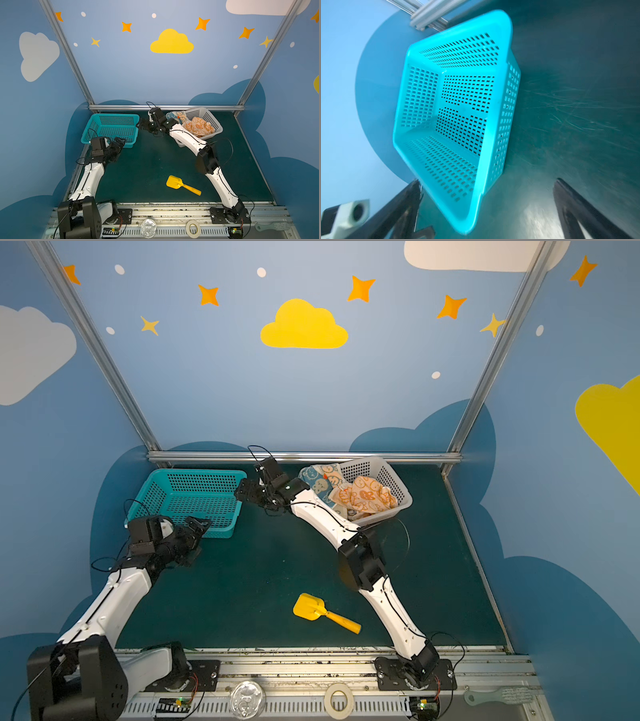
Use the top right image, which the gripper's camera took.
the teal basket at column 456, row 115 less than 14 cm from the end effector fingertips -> No.
